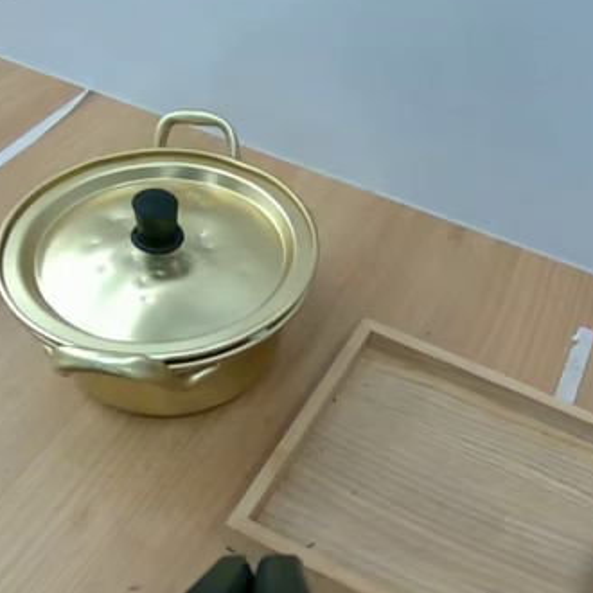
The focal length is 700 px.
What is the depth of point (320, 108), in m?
0.514
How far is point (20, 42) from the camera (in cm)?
59.7
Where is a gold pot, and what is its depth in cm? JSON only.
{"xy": [159, 265], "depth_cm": 36.5}
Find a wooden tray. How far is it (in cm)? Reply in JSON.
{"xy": [446, 498], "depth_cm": 37.4}
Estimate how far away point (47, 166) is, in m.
0.531
